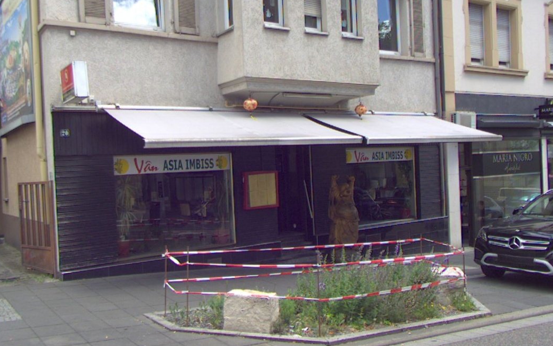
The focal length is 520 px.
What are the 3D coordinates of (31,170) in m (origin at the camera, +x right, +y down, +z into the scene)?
(-4.49, -0.05, 9.08)

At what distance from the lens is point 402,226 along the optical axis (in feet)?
43.0

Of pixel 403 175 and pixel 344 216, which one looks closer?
pixel 344 216

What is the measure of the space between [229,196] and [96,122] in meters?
3.02

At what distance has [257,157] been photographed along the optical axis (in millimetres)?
10327

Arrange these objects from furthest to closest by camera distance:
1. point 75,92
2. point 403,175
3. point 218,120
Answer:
point 403,175 → point 218,120 → point 75,92

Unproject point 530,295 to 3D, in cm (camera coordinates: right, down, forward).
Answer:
(377, 177, 831)

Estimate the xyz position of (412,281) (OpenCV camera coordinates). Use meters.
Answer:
(1.65, 1.30, 6.67)

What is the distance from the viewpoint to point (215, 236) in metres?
10.1

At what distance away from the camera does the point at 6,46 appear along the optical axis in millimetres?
9917

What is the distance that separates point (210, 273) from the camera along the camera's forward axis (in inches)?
346

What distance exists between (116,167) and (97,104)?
1139mm

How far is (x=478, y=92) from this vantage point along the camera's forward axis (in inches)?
603

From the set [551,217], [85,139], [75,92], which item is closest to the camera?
[75,92]

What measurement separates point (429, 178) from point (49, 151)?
9.45 meters

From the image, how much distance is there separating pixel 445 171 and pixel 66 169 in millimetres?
9976

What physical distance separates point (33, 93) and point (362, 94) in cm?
722

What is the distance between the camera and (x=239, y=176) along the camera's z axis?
10087 millimetres

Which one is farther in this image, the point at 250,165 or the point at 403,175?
the point at 403,175

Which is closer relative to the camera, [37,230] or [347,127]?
[37,230]

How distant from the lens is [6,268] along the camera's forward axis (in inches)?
338

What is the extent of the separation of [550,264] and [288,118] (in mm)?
4864

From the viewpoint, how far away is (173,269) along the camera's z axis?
29.4 feet
